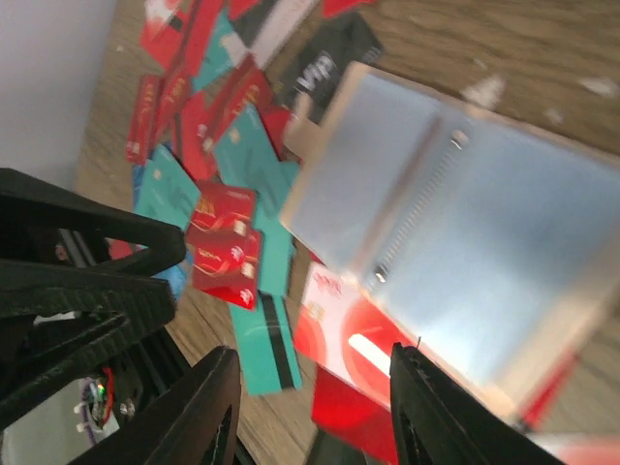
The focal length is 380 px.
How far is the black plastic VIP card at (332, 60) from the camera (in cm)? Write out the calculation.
Actual size: about 6.7 cm
Edge pixels: (289, 107), (366, 24)
Size in the image = sqrt((366 - 289)^2 + (107 - 24)^2) = 113 px
Distance from the camera = focal length * actual size / size in the image = 380 * 6.7 / 113 = 22.5 cm
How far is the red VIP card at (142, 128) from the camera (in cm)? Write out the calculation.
Actual size: about 9.1 cm
Edge pixels: (136, 162), (154, 75)
Size in the image = sqrt((154 - 136)^2 + (162 - 75)^2) = 89 px
Distance from the camera = focal length * actual size / size in the image = 380 * 9.1 / 89 = 38.9 cm
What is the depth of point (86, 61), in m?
0.531
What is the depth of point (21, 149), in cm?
53.4
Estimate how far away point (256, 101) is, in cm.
27.0
